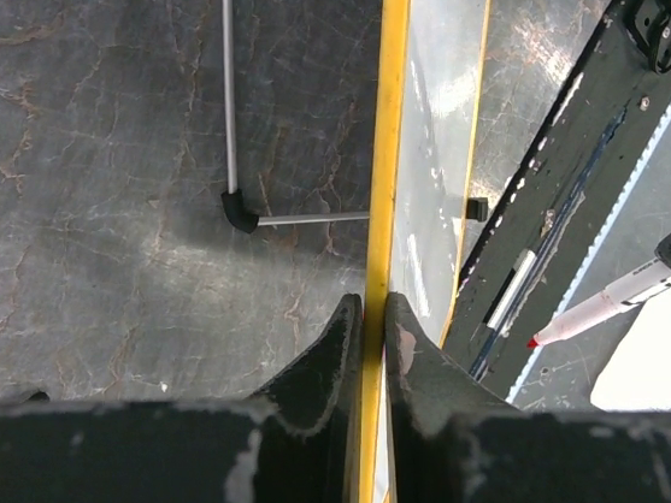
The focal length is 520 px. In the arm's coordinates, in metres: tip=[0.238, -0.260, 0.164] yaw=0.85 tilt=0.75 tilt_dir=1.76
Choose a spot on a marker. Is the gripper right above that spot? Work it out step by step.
Marker: at (651, 279)
Going straight down, the gripper lands at: (231, 196)
Offset right in the image ≈ 0.079 m
Offset up in the image ≈ 0.003 m
Image right, in the arm's axes = (cos(yaw), sin(yaw)) = (cos(0.85), sin(0.85)) = (0.660, 0.751)
Image up, in the arm's axes = (-sin(yaw), cos(yaw)) = (-0.751, 0.660)
Move = offset right × image right + offset up × image up = 0.079 × (0.660, 0.751) + 0.003 × (-0.751, 0.660) = (0.050, 0.061) m
Target = tip + move = (0.238, -0.260) + (0.050, 0.061) = (0.288, -0.199) m
Length of the move = √(0.050² + 0.061²) = 0.079 m
Lined up (within 0.02 m)? 0.079 ≥ 0.02, so no
